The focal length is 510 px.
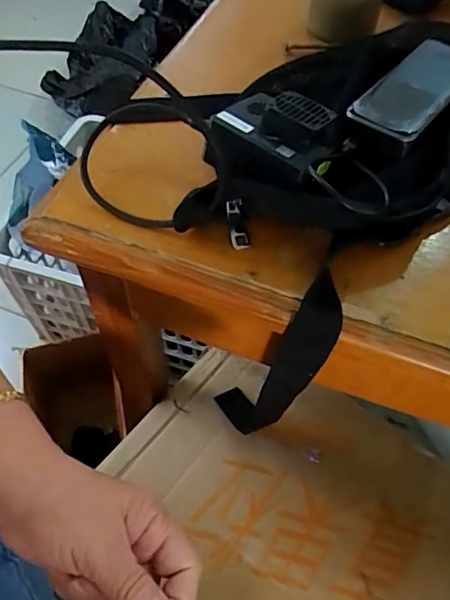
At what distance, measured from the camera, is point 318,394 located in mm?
577

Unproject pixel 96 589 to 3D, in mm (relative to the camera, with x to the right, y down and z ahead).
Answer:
(-69, 155, 275)

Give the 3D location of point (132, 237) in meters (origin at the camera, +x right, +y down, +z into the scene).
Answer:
(-0.063, -0.043, 0.350)

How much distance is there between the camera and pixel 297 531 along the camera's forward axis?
0.493 m

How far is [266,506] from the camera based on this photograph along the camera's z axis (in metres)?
0.508

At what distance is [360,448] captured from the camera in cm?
55.5

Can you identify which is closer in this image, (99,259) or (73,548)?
(73,548)

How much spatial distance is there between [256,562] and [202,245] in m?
0.320

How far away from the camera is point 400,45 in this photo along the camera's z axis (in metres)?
0.413

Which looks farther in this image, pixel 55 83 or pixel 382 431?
pixel 55 83

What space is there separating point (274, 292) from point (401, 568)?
1.061ft

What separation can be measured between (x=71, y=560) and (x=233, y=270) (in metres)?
0.190

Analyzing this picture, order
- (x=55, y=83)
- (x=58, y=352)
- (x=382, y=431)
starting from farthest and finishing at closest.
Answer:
(x=55, y=83) > (x=58, y=352) > (x=382, y=431)

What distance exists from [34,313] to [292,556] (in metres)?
0.575

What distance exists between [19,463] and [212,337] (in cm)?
18.1

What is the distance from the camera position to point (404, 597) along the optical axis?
45.7 cm

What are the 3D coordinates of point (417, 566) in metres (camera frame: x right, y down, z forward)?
(0.181, 0.251, 0.474)

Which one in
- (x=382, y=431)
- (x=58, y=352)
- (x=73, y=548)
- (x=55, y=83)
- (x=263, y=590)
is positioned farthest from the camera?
(x=55, y=83)

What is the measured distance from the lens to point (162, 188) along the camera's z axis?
373mm

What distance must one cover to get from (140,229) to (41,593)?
28.1 cm

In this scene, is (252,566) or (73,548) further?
(252,566)

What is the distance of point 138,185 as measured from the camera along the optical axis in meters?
0.378

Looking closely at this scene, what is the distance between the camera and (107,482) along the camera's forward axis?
29.8cm
